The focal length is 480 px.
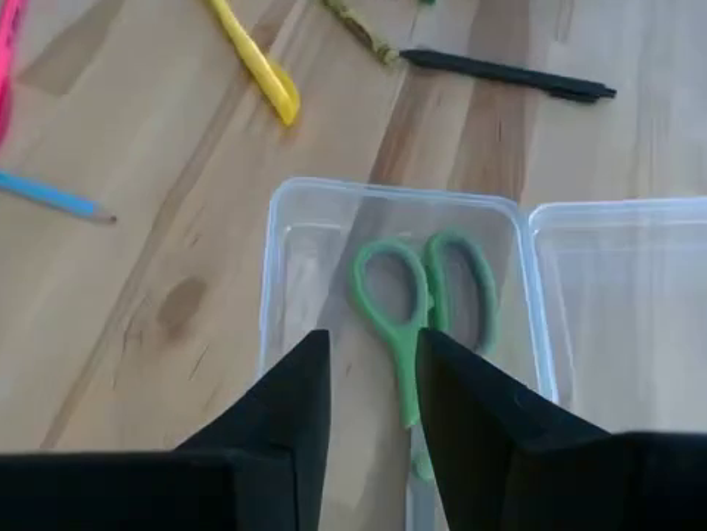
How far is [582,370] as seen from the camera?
0.252 m

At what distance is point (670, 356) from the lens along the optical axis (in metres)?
0.264

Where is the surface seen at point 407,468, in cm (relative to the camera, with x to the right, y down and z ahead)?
(2.4, 9.1, 21.4)

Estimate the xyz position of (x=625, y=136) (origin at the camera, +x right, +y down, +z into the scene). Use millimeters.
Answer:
(178, -85, 325)

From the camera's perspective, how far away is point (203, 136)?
0.271 metres

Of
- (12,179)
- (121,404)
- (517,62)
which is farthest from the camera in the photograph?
(517,62)

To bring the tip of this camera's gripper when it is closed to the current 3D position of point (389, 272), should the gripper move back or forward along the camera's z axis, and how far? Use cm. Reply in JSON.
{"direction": "forward", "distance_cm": 14.1}

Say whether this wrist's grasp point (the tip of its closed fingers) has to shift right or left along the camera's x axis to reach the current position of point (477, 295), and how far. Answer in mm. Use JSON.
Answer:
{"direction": "right", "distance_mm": 60}

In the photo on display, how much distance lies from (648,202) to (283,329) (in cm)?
23.8

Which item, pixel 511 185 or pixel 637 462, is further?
pixel 511 185

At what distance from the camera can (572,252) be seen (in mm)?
281

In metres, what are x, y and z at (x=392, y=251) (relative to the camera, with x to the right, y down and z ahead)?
(0.020, -0.007, 0.257)

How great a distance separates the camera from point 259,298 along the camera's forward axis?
0.239m

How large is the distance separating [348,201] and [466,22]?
177 mm

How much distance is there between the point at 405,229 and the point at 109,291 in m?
0.157

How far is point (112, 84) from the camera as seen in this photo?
0.275 metres

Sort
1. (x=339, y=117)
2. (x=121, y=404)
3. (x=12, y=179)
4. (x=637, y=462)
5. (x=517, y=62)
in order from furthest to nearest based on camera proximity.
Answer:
(x=517, y=62) > (x=339, y=117) > (x=12, y=179) > (x=121, y=404) > (x=637, y=462)

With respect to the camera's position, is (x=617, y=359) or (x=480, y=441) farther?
(x=617, y=359)

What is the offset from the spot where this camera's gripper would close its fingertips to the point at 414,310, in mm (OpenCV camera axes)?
(26, 3, 130)

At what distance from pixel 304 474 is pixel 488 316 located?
7.76 inches

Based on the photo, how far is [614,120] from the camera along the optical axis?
32.9 cm

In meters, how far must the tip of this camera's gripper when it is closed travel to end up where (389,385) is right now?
0.125

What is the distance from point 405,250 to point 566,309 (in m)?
0.093

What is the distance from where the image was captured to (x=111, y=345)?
0.217 meters

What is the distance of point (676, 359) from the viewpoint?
0.264 m

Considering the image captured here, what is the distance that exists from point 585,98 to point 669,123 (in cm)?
6.0

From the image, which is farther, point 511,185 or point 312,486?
point 511,185
